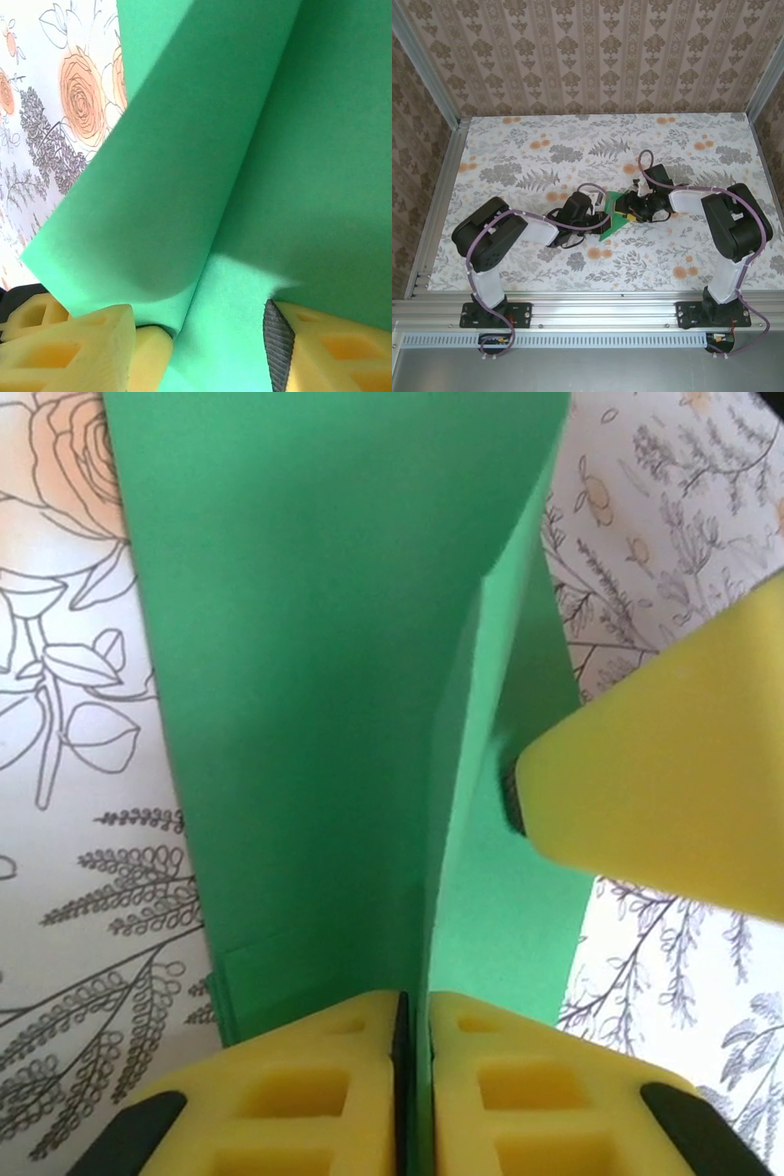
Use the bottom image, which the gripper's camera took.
> Camera distance of the paper seen at (314, 686)?
Around 9.9 cm.
> Determine the additional camera distance of the spot at pixel (636, 484) over the spot at pixel (251, 1028).
Looks like 9.1 cm.
> What depth would a depth sensor at the camera report for the spot at pixel (354, 1140)?
Somewhere near 5.5 cm.
> what is distance of the spot at pixel (417, 605) to the camera
I'd estimate 11.0 cm.
> What's the distance between the paper seen at (314, 686) and the spot at pixel (354, 1140)?
Close to 6.5 cm.
> Which is farther from the spot the photo was taken from, the spot at pixel (10, 899) or the spot at pixel (376, 971)?
The spot at pixel (376, 971) is the farther one.
> What is the depth value of the spot at pixel (607, 960)?
Roughly 13.4 cm.
> How distant is the spot at pixel (10, 899) from the spot at pixel (607, 960)?
Close to 11.1 cm.
